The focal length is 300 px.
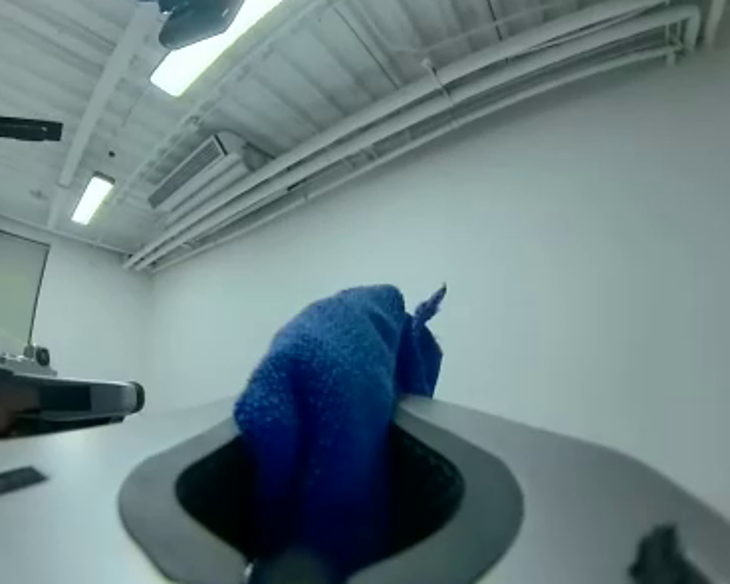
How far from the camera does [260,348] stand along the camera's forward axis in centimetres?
216.0

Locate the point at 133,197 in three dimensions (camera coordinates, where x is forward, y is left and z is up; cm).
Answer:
(229.6, 223.2, 86.0)

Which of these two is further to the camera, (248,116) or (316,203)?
(316,203)

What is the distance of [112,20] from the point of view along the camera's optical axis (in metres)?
0.810

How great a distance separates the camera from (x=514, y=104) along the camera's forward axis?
4.703ft

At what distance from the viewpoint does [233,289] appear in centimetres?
245.3

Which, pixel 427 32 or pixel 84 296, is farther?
pixel 84 296

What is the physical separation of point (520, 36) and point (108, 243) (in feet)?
14.302

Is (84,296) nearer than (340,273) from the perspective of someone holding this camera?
No

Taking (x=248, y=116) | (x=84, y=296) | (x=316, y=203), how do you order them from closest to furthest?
(x=248, y=116) < (x=316, y=203) < (x=84, y=296)

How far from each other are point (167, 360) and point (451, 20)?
3.898 metres

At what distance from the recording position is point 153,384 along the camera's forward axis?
3.097 metres

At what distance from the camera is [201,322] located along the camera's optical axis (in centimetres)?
265.4

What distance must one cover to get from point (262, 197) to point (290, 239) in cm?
37.9

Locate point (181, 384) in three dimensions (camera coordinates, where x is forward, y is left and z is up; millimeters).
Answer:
(2717, 1831, -1002)

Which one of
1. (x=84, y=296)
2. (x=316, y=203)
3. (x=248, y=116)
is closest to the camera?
(x=248, y=116)

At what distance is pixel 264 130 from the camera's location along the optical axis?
182.7cm

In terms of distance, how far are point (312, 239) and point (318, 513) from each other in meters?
2.078

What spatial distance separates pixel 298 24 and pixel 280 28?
0.242 metres

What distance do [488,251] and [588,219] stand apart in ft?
1.605

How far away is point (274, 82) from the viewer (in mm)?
1457

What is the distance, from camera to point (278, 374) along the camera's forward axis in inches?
3.03

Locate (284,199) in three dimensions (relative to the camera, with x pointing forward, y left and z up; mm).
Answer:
(2203, 622, 716)
